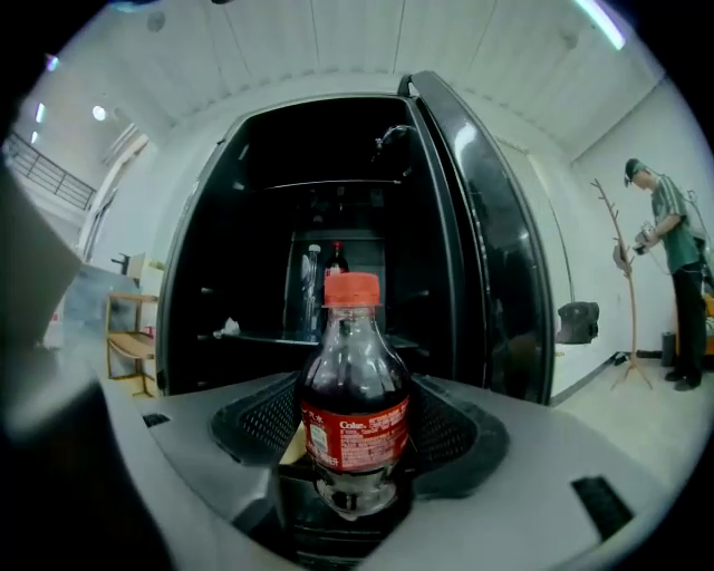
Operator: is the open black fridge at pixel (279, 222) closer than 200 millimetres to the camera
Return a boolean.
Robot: false
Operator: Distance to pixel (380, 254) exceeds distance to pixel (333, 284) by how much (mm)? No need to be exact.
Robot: 397 millimetres
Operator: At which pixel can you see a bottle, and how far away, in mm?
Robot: (355, 413), 59 millimetres
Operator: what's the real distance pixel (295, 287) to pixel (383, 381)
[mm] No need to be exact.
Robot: 439 millimetres
